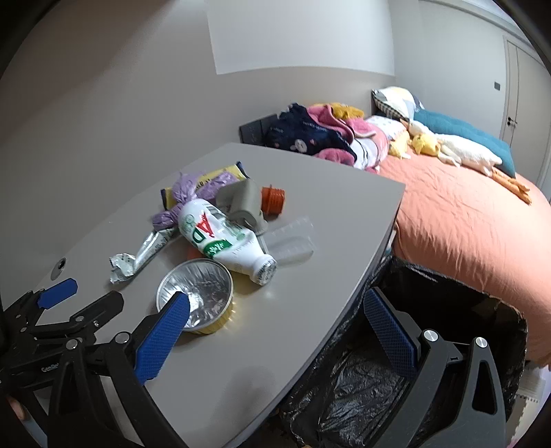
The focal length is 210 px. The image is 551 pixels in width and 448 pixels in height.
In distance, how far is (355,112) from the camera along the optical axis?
30.45 inches

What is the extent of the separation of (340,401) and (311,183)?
1.426 feet

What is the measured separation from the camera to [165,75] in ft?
1.111

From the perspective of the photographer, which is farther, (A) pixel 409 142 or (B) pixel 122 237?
(A) pixel 409 142

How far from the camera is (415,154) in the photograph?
1.042m

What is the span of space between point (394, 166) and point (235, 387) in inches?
44.08

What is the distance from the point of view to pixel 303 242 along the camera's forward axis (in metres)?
0.260

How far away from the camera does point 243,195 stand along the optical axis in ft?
0.810

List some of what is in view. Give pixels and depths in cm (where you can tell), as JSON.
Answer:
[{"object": "foil cup", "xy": [194, 293], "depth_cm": 21.6}, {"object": "bed", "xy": [464, 220]}, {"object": "orange cap", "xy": [273, 200], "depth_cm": 27.9}, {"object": "black bag", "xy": [395, 379]}]

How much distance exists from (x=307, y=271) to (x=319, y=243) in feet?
0.148

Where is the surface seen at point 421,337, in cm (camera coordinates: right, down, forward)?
(5.8, 4.2, 6.2)

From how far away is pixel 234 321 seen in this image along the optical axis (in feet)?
0.636

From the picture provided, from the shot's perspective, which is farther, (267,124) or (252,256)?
(267,124)

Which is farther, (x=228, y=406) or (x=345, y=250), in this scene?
(x=345, y=250)

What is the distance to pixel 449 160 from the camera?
94.2cm

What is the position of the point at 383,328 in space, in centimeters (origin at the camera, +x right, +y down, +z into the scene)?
(5.0, 4.5, 8.2)

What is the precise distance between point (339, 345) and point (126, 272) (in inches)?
12.01

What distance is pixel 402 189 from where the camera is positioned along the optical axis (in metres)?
0.325
